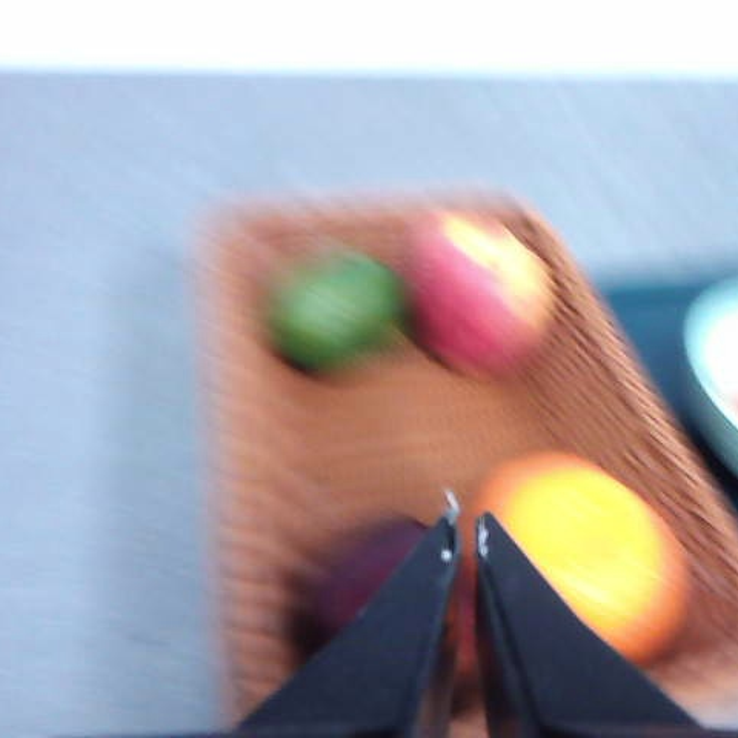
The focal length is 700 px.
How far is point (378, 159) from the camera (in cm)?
57.5
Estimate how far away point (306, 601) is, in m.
0.26
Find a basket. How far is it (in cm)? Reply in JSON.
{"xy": [408, 417], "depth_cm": 37.0}
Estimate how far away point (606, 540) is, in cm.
26.1
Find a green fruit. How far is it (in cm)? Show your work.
Pixel: (334, 308)
Edges: (270, 334), (401, 285)
Apparent span = √((401 - 270)² + (334 - 285)²) = 140 px
True span ≈ 7.2 cm
Distance from the camera = focal length · true span / apparent span = 700 · 7.2 / 140 = 36.0 cm
